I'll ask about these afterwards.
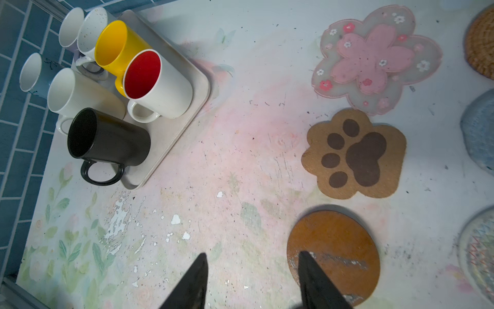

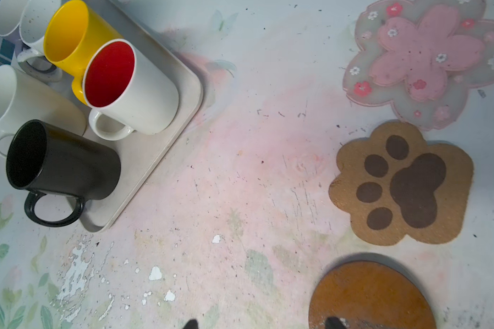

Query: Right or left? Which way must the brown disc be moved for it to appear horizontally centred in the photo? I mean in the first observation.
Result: left
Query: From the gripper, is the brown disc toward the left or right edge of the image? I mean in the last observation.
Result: right
